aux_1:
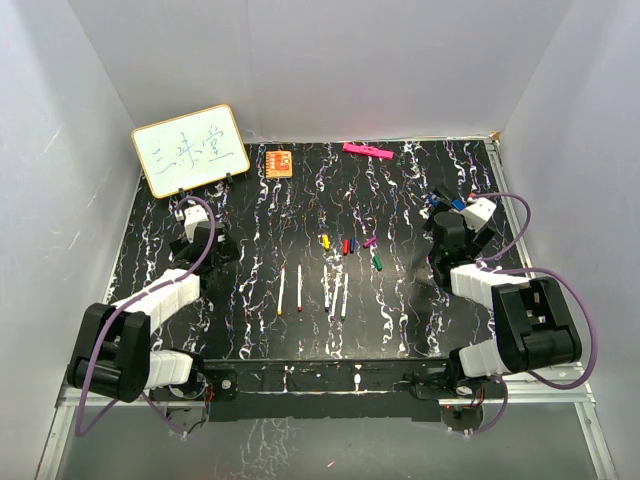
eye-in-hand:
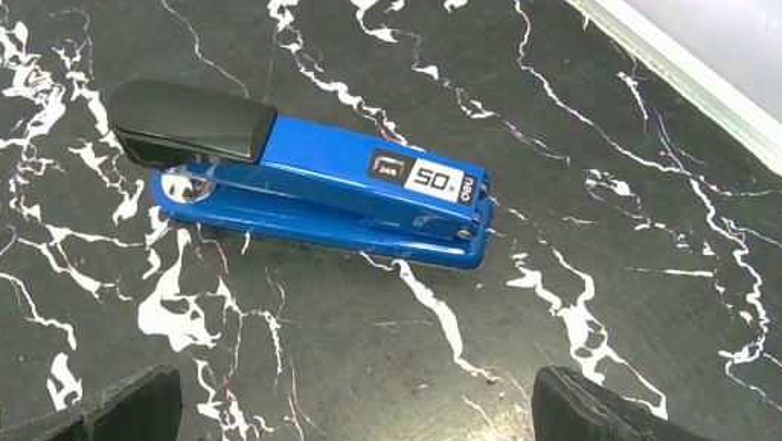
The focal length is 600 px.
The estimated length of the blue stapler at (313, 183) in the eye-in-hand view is 14.7 centimeters.
